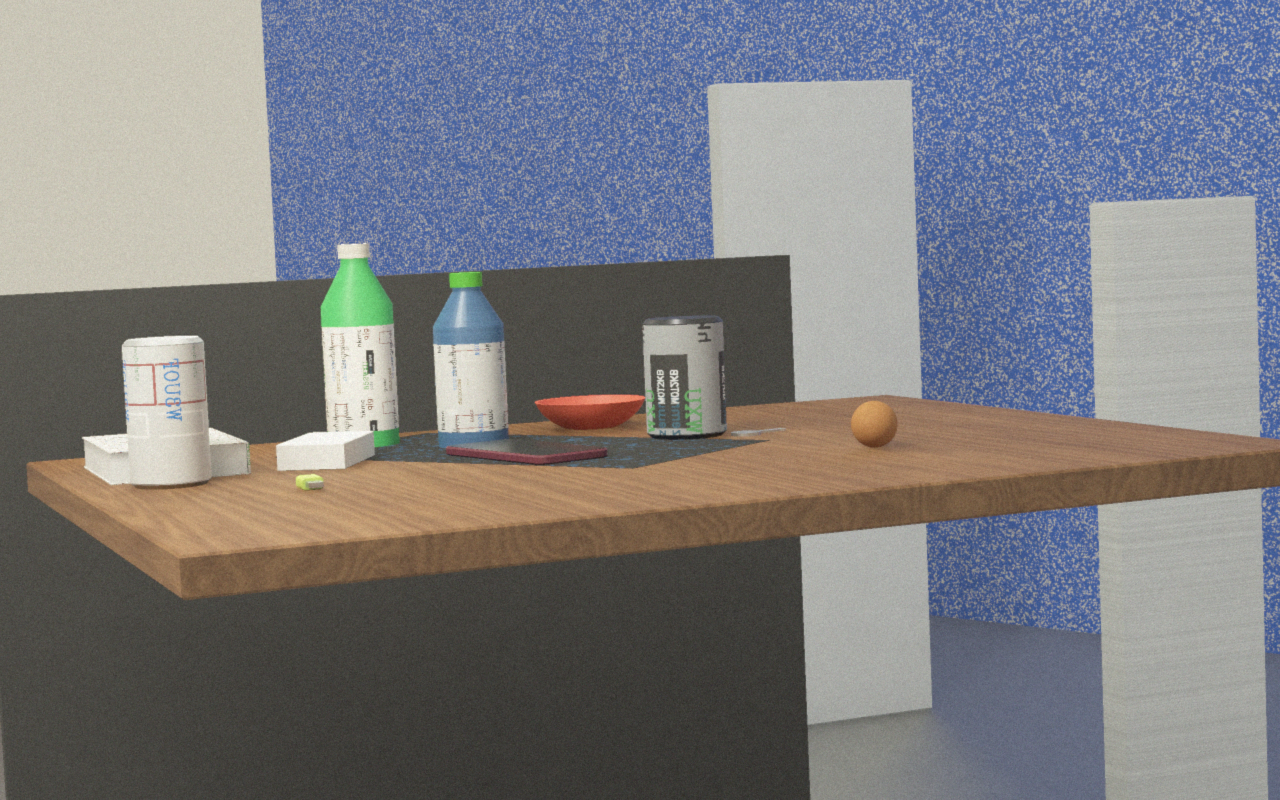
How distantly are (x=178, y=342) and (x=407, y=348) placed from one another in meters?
0.692

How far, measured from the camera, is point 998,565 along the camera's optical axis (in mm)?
5514

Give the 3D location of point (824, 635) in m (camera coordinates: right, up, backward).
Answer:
(0.365, -0.466, -4.507)

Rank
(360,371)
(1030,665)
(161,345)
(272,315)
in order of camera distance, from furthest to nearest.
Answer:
(1030,665), (272,315), (360,371), (161,345)

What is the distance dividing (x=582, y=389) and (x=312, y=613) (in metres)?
0.400

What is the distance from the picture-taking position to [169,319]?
7.968 ft

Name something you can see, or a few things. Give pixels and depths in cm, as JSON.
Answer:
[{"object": "can", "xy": [684, 377], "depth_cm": 207.0}, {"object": "key", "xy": [754, 433], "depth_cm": 208.9}]

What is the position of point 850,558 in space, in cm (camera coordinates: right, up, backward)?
(41.8, -31.5, -452.0)

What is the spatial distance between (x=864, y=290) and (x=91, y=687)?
2376 millimetres

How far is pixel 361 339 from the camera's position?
83.69 inches

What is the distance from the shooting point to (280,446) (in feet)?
6.408

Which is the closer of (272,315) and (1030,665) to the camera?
(272,315)

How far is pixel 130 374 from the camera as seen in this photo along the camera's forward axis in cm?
185.4

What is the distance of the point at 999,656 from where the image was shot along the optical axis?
5.117 metres

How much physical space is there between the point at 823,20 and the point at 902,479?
4169 mm

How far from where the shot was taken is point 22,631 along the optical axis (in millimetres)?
2388

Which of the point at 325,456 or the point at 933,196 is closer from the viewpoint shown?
the point at 325,456

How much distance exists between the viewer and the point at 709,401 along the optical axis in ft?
6.821
